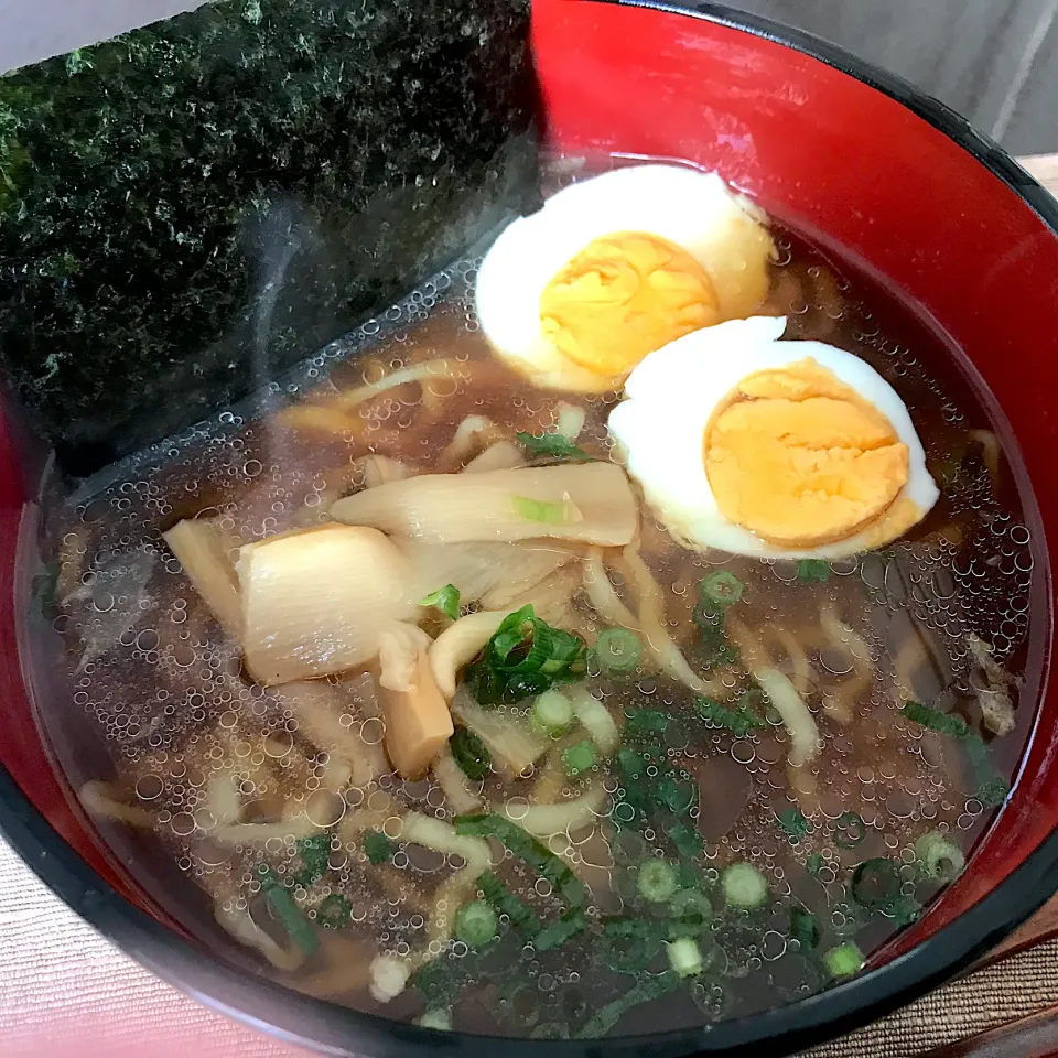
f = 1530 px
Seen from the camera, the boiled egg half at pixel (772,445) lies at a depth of 24.0 cm.
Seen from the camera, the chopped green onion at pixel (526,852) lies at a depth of 21.5 cm.
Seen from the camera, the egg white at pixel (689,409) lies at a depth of 24.8 cm.
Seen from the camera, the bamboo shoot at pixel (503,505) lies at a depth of 23.3 cm.
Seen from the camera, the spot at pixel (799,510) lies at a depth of 23.8 cm.
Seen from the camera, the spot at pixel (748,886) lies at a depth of 21.4 cm.
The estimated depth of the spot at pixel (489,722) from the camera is 22.3 cm.
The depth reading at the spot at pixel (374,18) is 24.3 cm.
